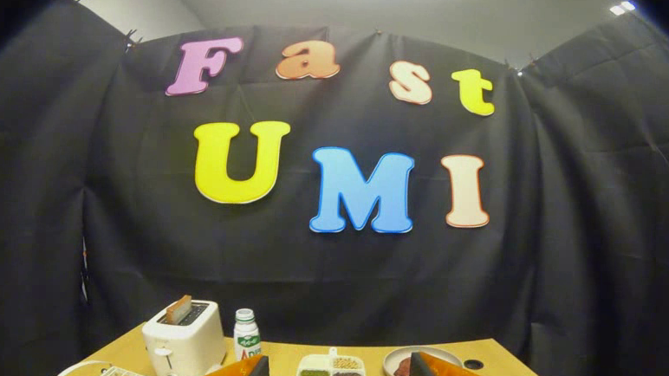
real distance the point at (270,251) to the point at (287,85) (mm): 666
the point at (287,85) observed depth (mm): 965
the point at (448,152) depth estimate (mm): 959
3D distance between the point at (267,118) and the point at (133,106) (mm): 575
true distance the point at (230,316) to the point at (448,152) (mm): 966
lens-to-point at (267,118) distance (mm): 925
